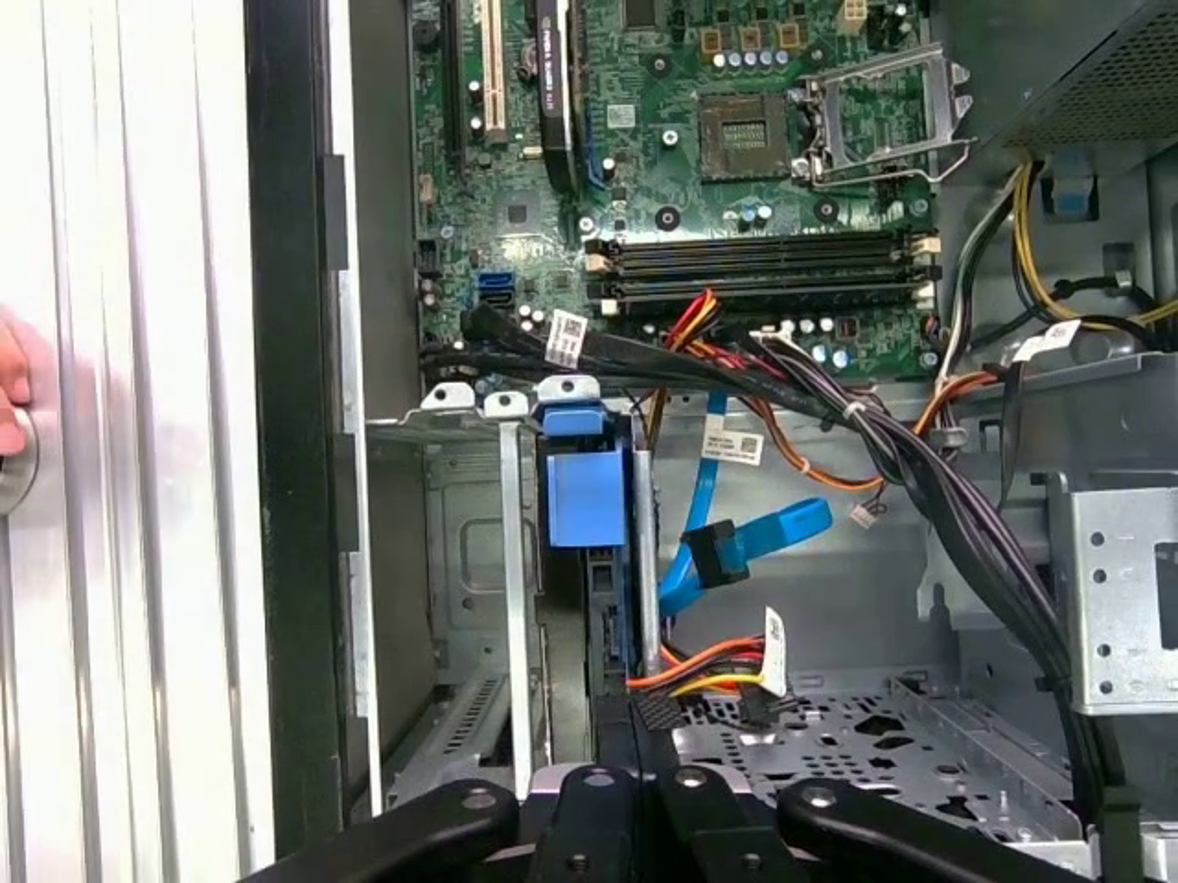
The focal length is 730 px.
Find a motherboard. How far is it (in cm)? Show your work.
Pixel: (619, 164)
Edge pixels: (418, 189), (934, 189)
Size in the image = 934 - 418 = 516 px
Physical size ~ 24.4 cm
Depth = focal length * physical size / size in the image = 730 * 24.4 / 516 = 34.5 cm
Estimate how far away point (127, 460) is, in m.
0.374
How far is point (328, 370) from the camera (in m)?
0.193
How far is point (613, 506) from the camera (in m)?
0.205
